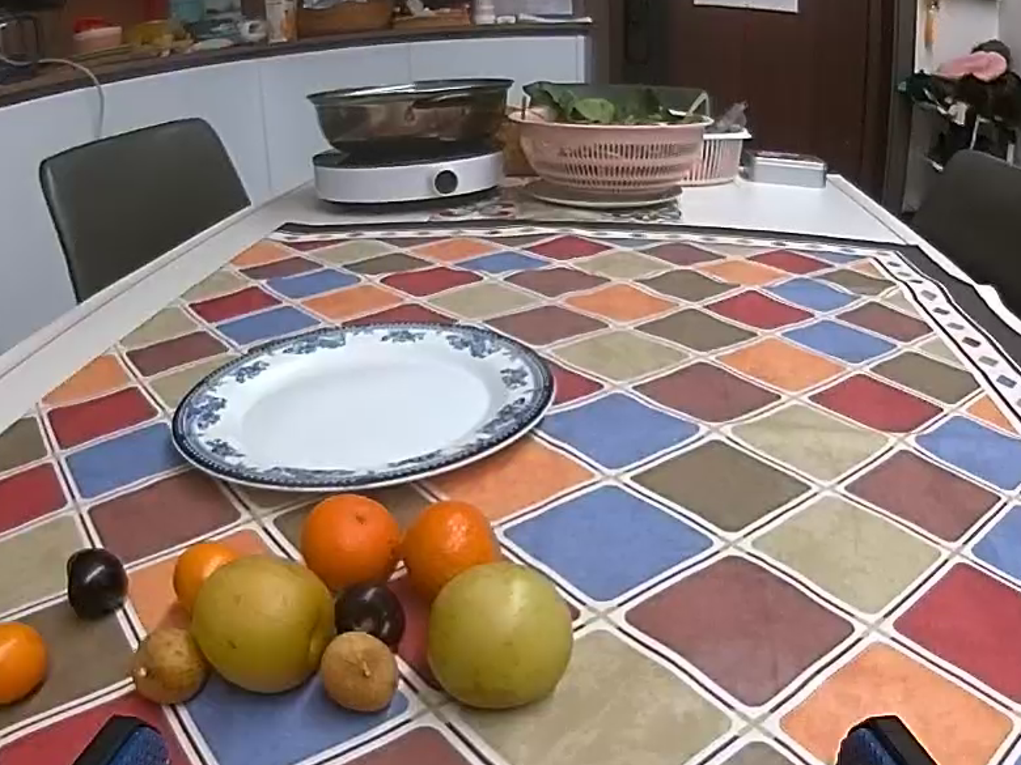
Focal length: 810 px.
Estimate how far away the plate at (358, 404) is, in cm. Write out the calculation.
True size ≈ 21.4 cm
Opposite edges: (173, 424), (551, 389)
Apparent size = sqrt((551 - 173)^2 + (424 - 389)^2) = 380 px
Depth = focal length * true size / apparent size = 810 * 21.4 / 380 = 45.6 cm
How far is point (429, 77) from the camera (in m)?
1.92
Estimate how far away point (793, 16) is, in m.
2.06
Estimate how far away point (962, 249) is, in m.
0.79
